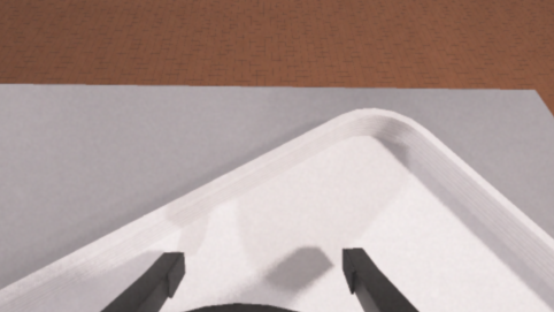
Please report the distance between the lens and the spot at pixel <70, 185>. Measure in millimeters.
=> 200 millimetres
camera to the spot at pixel <40, 256> distance pls
Measure in millimeters.
=> 176 millimetres
What depth would a depth sensor at the camera report for the spot at pixel <71, 89> (millimeters)?
=> 246 millimetres
I'd like the distance from the camera to the spot at pixel <293, 77>. Measure in millimeters.
=> 1375 millimetres
Depth to the spot at pixel <100, 170>, please. Measure in millimeters.
=> 207 millimetres
Give the 3D distance separating the spot at pixel <209, 184> and the spot at pixel <152, 151>. Measure in millimeters.
=> 64 millimetres
